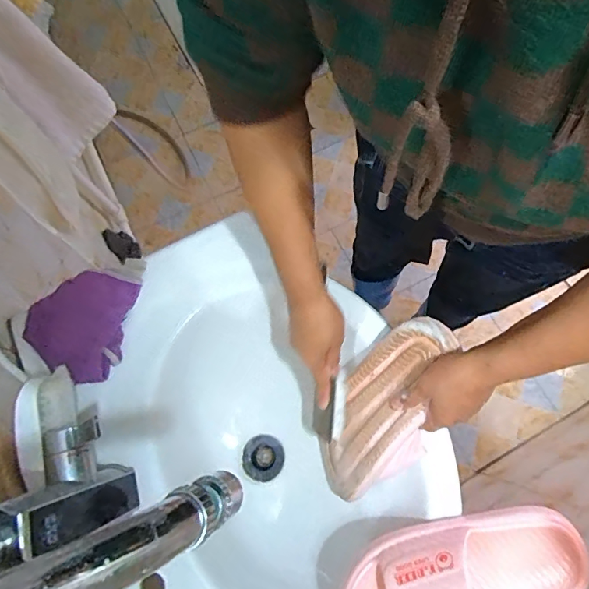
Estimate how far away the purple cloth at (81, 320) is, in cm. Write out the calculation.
Edges: (105, 273), (75, 384)
True size parallel to the image plane: about 14.2 cm
Size in pixels = sqrt((105 - 75)^2 + (384 - 273)^2) = 115 px
Focal length: about 430 px
Distance = focal length * true size / size in pixels = 430 * 14.2 / 115 = 53.1 cm
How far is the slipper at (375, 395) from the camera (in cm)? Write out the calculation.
Edges: (425, 317), (347, 501)
True size parallel to the image plane: about 24.7 cm
Size in pixels = sqrt((425 - 347)^2 + (501 - 317)^2) = 200 px
Distance = focal length * true size / size in pixels = 430 * 24.7 / 200 = 53.1 cm
